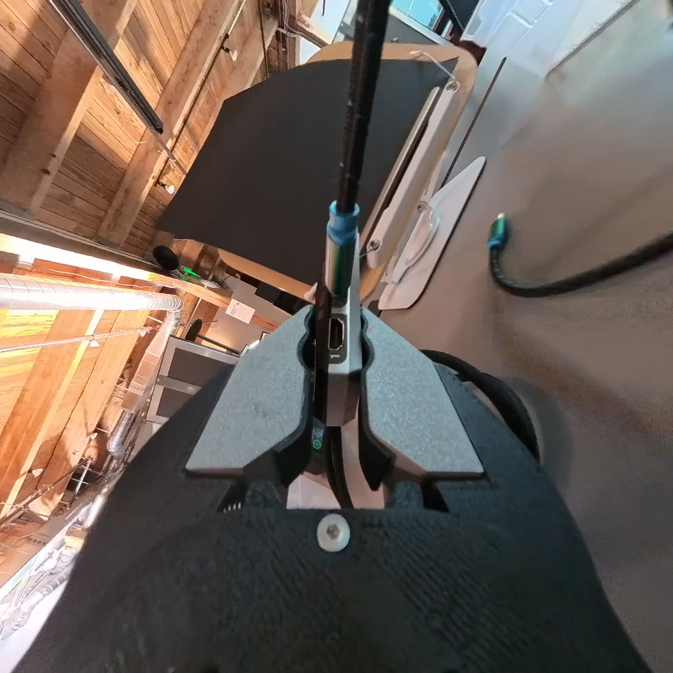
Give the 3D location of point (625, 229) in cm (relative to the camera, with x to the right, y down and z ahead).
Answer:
(15.5, -5.7, 15.1)

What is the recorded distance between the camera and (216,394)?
3.28 inches

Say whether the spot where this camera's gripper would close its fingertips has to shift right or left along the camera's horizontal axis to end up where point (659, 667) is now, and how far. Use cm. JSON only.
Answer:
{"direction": "right", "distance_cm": 9.4}

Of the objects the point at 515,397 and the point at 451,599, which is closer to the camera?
the point at 451,599

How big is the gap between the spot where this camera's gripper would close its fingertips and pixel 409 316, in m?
0.235

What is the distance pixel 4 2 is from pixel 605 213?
3.608m

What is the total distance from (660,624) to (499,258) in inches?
8.88

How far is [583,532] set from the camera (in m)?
0.112

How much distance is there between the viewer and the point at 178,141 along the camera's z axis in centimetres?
414.9

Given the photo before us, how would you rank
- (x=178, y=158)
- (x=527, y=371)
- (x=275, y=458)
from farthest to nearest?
(x=178, y=158) > (x=527, y=371) > (x=275, y=458)

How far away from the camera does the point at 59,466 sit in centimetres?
468.8

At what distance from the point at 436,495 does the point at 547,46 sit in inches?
17.37

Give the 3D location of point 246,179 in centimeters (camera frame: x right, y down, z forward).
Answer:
(-12.8, -22.5, 40.5)

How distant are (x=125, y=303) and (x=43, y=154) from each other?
1.471 metres

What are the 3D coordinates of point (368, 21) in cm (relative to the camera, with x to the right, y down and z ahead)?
(0.7, -6.5, 5.8)

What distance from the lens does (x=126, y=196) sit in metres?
3.522

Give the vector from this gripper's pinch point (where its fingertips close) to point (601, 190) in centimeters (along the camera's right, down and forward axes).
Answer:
(16.6, -7.7, 2.4)

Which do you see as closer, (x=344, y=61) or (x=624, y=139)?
(x=624, y=139)

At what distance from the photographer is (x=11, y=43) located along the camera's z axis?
1.989 metres

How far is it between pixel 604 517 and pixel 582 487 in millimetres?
12

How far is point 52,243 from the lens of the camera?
1.901 metres

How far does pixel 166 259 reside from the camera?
4364mm

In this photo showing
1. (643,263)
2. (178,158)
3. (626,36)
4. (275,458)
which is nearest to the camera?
(275,458)

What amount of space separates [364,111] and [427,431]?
0.082 meters

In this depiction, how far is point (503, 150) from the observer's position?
330 millimetres

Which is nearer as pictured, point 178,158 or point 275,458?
point 275,458

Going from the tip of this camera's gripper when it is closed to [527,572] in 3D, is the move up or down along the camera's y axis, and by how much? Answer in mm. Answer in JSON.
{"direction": "down", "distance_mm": 52}
